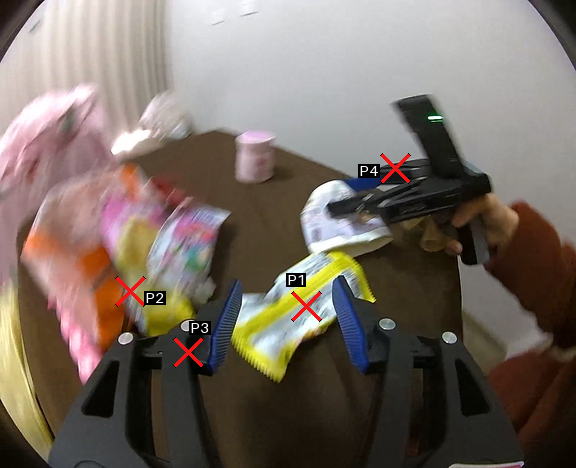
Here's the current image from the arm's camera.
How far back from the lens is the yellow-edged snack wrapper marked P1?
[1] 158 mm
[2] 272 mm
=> [1]
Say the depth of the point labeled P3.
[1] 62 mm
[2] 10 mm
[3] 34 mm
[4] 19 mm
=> [1]
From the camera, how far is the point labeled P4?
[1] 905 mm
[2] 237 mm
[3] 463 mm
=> [2]
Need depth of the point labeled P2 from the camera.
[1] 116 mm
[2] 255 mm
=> [1]
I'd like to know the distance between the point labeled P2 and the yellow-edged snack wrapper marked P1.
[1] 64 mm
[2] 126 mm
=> [2]
